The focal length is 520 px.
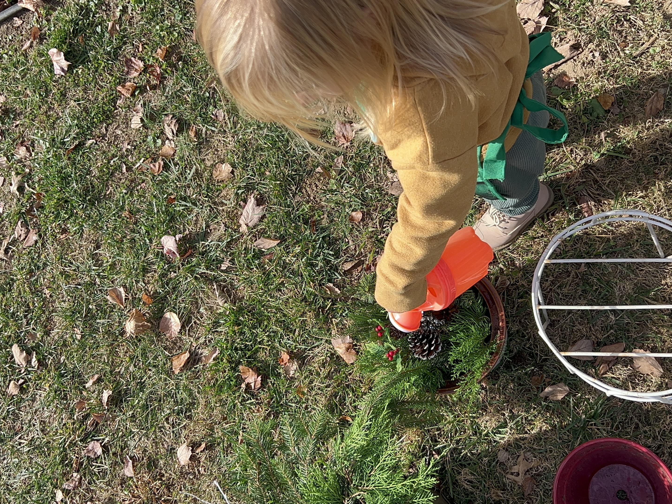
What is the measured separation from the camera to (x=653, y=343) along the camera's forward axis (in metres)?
2.41

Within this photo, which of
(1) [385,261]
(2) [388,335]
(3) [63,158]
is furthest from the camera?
(3) [63,158]

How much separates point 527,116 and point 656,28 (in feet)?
4.73

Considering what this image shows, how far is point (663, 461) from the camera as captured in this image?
231 cm

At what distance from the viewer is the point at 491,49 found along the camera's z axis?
4.31 feet

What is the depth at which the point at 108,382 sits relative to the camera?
9.93 ft

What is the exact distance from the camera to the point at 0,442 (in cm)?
313

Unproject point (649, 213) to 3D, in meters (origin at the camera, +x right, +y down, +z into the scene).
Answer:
(1.30, -0.16, 2.13)

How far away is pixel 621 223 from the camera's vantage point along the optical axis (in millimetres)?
2496

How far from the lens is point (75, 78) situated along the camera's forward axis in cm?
342

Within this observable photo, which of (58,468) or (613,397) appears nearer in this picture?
(613,397)

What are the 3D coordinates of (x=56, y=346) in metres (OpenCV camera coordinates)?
(-1.67, 0.56, 3.15)

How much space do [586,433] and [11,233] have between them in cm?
351

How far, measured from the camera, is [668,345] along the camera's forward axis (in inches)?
94.3

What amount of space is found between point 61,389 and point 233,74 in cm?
264

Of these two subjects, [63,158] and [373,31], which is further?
[63,158]

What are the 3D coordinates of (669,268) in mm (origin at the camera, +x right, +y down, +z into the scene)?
(1587, 77, 2431)

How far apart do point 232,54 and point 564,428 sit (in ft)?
7.36

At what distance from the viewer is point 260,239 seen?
9.75ft

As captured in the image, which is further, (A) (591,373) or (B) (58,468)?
(B) (58,468)

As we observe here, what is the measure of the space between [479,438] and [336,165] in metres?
1.62

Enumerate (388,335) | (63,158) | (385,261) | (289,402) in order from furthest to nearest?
(63,158) > (289,402) > (388,335) > (385,261)
